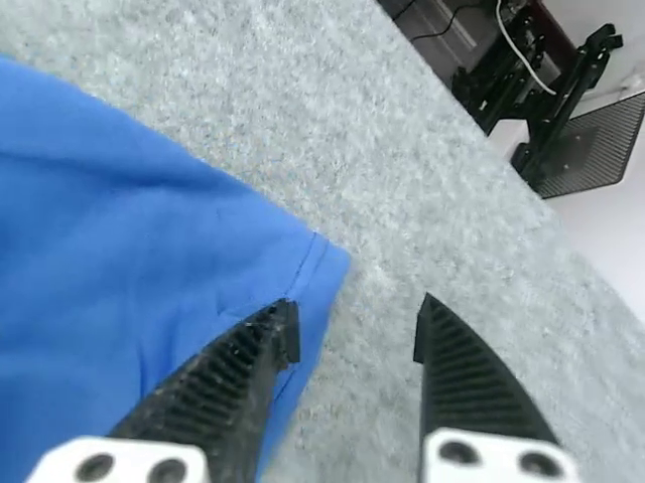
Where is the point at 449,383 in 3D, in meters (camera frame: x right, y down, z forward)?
(0.028, 0.031, 0.096)

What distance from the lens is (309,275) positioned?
0.186 meters

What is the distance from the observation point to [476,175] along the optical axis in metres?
0.249

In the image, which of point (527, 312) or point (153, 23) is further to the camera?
point (527, 312)

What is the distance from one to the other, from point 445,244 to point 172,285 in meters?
0.141

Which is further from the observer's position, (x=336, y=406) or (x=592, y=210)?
(x=592, y=210)

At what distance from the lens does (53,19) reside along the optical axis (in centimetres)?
17.0

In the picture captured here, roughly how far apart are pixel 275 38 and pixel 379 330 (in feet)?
0.467

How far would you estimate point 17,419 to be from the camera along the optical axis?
0.454ft

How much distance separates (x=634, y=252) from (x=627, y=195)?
0.275 feet

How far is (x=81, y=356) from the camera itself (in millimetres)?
146

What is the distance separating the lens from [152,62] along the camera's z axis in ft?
0.605

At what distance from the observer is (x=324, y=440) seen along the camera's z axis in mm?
197

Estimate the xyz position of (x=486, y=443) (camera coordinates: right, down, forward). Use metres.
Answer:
(0.028, 0.034, 0.075)

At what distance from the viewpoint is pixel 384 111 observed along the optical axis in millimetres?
228

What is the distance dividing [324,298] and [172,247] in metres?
0.064

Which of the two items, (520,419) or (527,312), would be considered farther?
(527,312)
